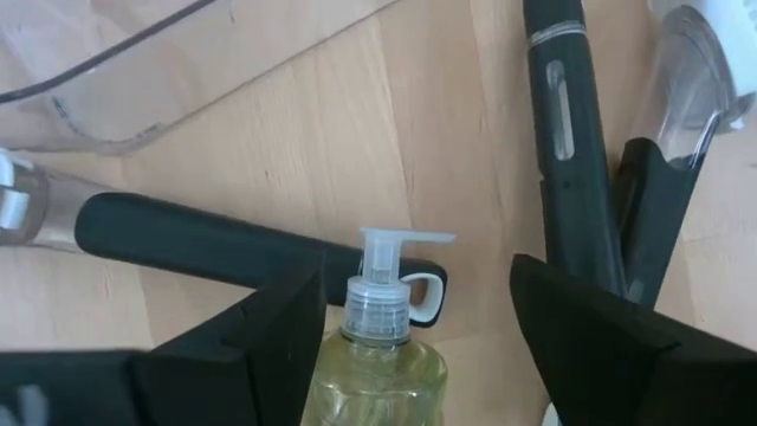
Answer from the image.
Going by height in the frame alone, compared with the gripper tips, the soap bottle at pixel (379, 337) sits lower.
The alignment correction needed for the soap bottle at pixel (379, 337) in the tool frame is 10 mm to the left and 36 mm down.
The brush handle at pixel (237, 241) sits 92 mm from the gripper's fingertips.
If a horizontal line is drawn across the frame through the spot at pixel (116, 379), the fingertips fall above it.
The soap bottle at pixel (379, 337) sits 42 mm from the gripper's fingertips.
